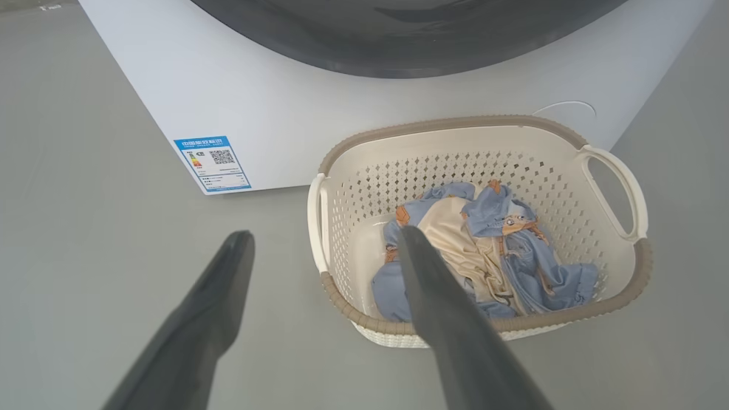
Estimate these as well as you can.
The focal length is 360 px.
> For this image, determine the depth of the washing machine door seen at (417, 26). Measure in metres. Round it. Reply in plain English.
0.29 metres or so.
> Can you see whether the surface at (439, 40) or the blue label seen at (212, 163) is farther from the camera? Reply in plain English.
The blue label seen at (212, 163), I'd say.
> How far would I have to move to get from the surface at (569, 233) to the washing machine door seen at (417, 26) in a straight line? Measure in metres. Round it. Reply in plain English.
It's about 0.27 metres.
